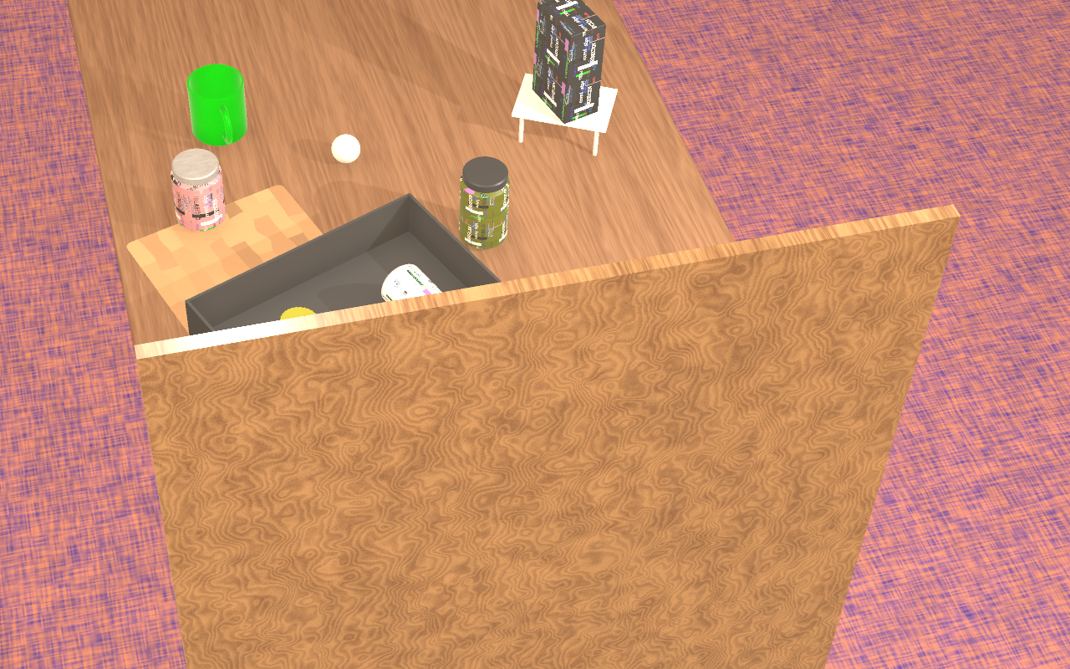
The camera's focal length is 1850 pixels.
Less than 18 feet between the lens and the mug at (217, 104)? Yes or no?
yes
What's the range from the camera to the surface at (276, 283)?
~8.7 feet
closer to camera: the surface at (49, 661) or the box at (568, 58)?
the box at (568, 58)
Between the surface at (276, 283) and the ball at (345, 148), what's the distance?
~1.0 feet
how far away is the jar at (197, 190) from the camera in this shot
~8.8 feet
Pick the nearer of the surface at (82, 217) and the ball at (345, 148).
the ball at (345, 148)
